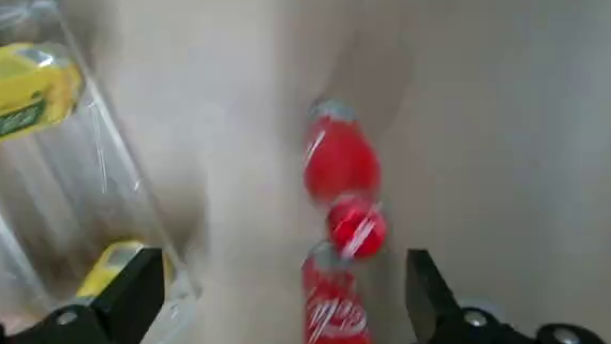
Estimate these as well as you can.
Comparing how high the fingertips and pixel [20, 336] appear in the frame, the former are higher.
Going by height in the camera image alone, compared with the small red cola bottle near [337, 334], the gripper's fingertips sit higher.
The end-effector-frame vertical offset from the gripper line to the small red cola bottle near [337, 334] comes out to 12.2 cm down.
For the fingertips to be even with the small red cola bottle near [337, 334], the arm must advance 13.1 cm.
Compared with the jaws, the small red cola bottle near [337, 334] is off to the right.
